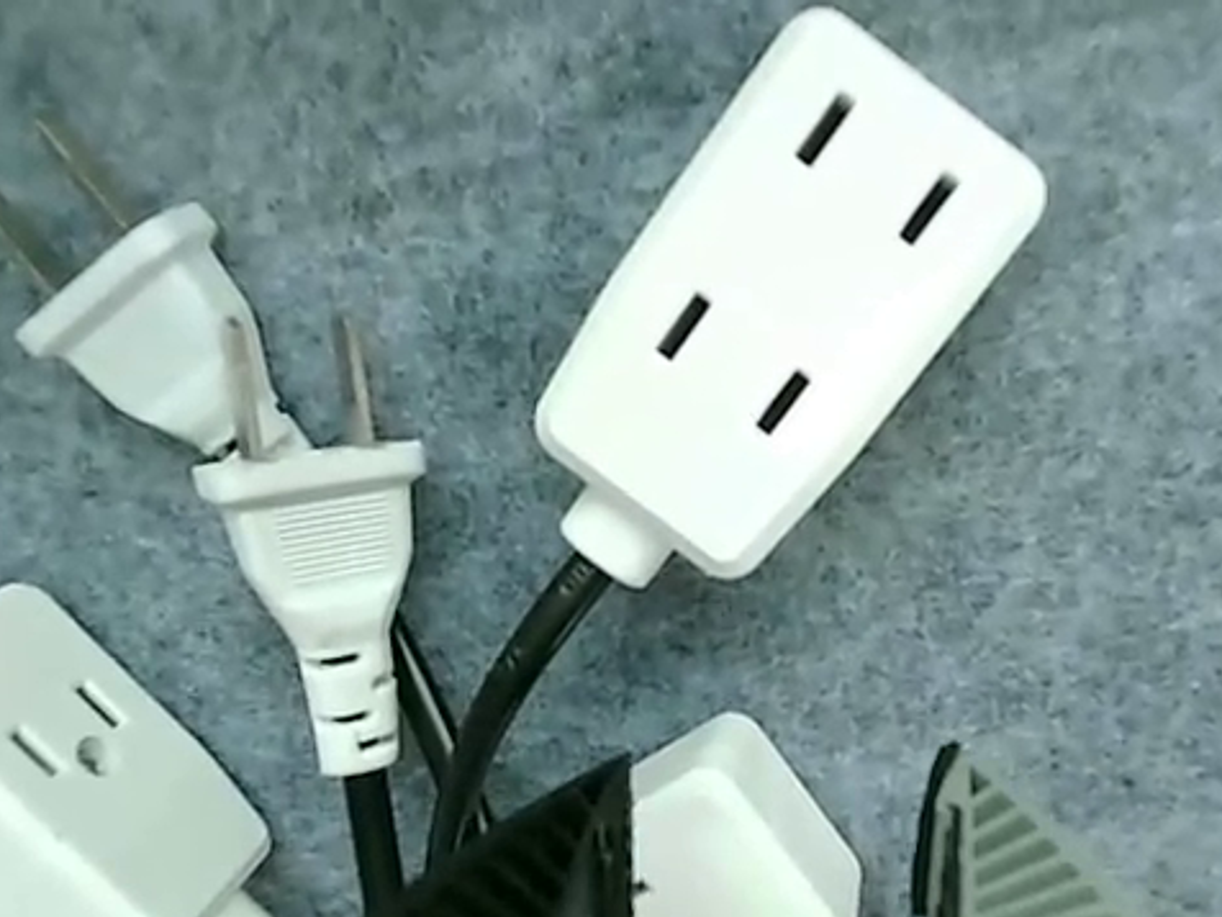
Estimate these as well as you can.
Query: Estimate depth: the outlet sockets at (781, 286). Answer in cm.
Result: 10.7 centimetres
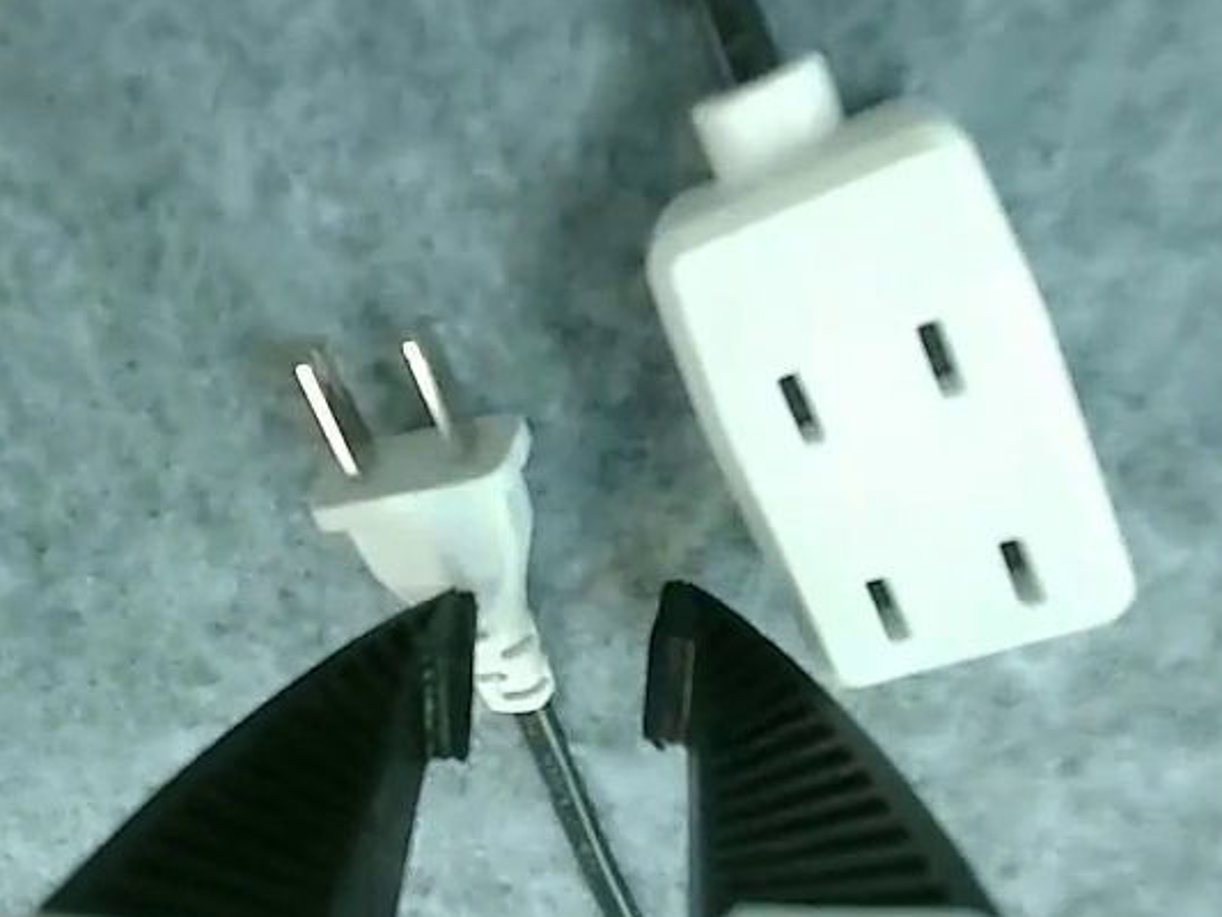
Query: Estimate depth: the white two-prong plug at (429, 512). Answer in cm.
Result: 11.4 centimetres
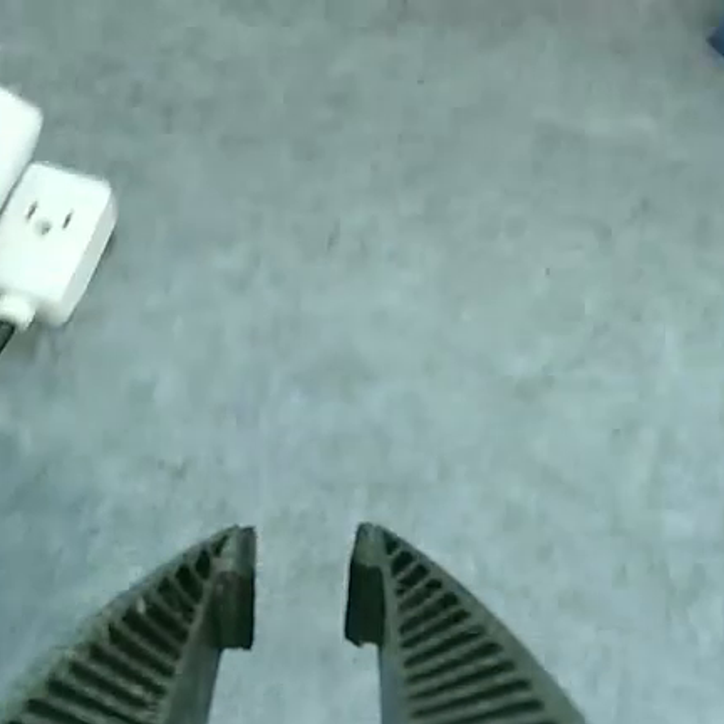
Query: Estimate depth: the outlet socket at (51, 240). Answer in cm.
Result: 22.9 centimetres
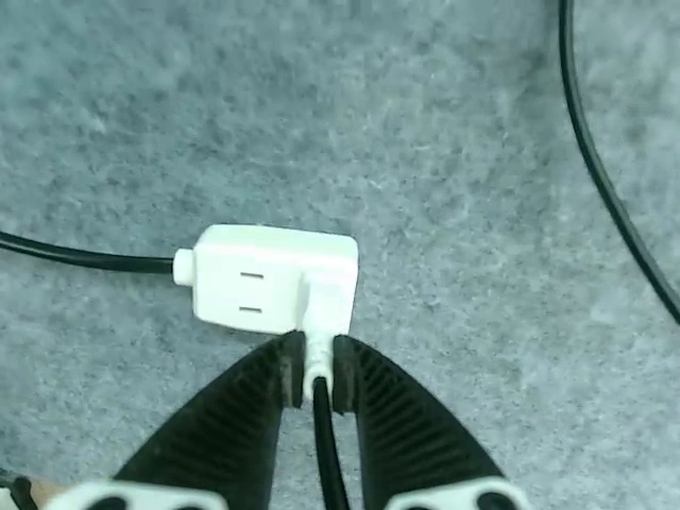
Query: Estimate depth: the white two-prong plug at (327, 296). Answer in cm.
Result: 13.1 centimetres
